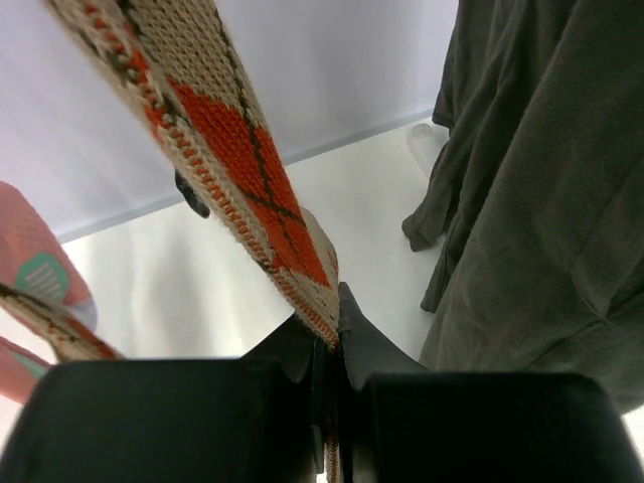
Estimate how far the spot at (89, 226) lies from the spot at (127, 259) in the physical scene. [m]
approx 0.094 metres

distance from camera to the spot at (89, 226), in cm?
Roughly 50.8 centimetres.

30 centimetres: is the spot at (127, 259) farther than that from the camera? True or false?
true

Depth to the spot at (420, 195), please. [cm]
Roughly 48.0 centimetres from the viewpoint.

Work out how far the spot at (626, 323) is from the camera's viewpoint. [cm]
10.9 centimetres or so.

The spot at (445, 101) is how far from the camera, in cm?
It's about 46.0 centimetres away.

